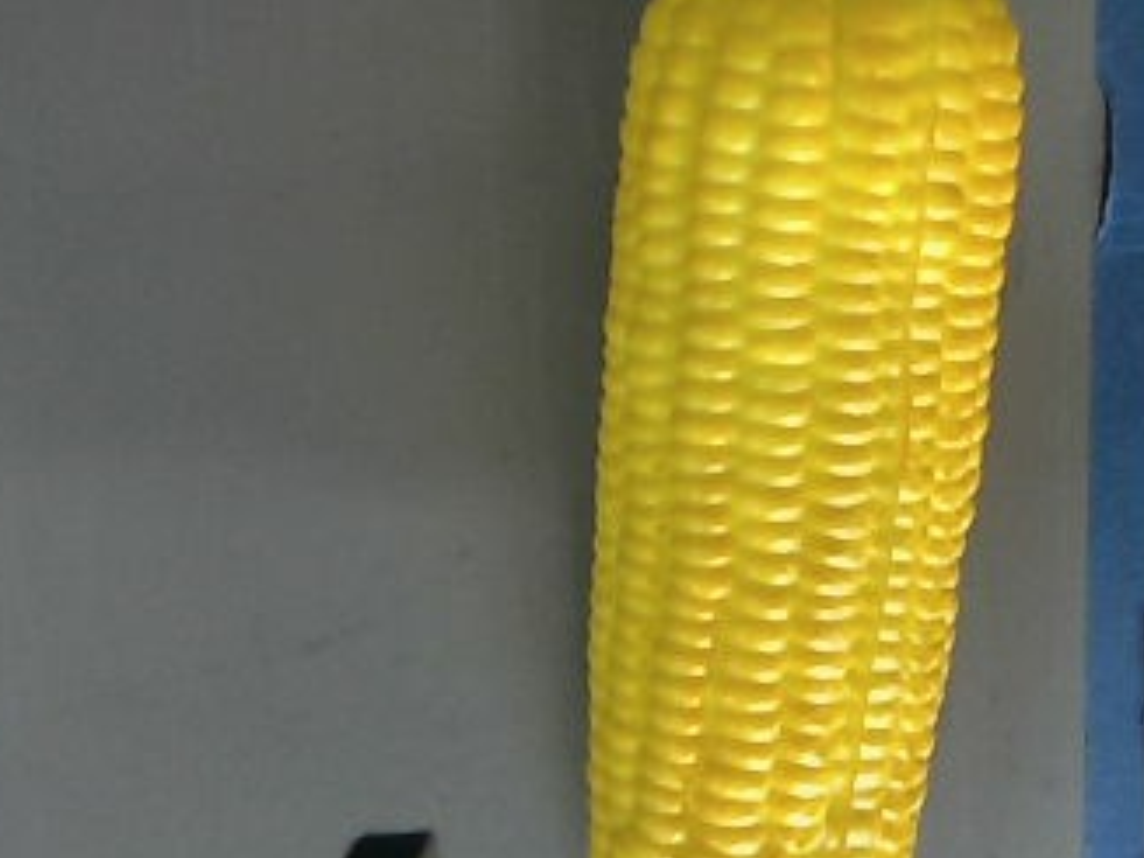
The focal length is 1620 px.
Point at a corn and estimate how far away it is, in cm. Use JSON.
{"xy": [823, 110], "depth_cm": 18.8}
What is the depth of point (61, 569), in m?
0.23
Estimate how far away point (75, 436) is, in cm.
23.0
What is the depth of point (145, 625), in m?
0.23
